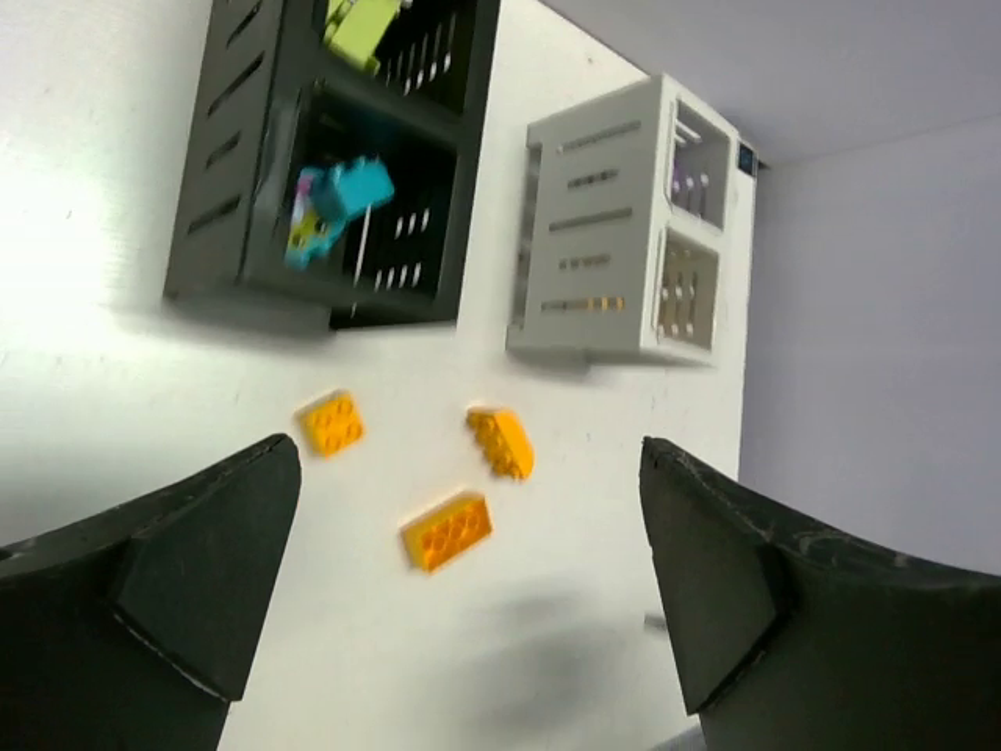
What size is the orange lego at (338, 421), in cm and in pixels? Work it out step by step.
Physical size ≈ 3.4 cm
Opposite edges: (308, 436), (357, 412)
Size in pixels = √((357 - 308)² + (436 - 412)²) = 55 px
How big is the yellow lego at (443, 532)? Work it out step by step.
Physical size ≈ 6.7 cm
Opposite edges: (409, 555), (486, 506)
Size in pixels = √((486 - 409)² + (555 - 506)²) = 91 px
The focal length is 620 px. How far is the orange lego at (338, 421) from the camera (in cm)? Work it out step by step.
Depth = focal length · physical size / size in pixels = 620 · 3.4 / 55 = 38.3 cm
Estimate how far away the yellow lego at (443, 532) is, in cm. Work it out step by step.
Depth = focal length · physical size / size in pixels = 620 · 6.7 / 91 = 45.6 cm
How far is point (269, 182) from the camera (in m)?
0.242
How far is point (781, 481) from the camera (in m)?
0.771
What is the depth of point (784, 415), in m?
0.775
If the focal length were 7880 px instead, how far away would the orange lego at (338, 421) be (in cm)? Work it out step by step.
Depth = focal length · physical size / size in pixels = 7880 · 3.4 / 55 = 487.1 cm
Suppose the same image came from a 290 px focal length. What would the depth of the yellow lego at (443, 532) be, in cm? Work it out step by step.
Depth = focal length · physical size / size in pixels = 290 · 6.7 / 91 = 21.4 cm
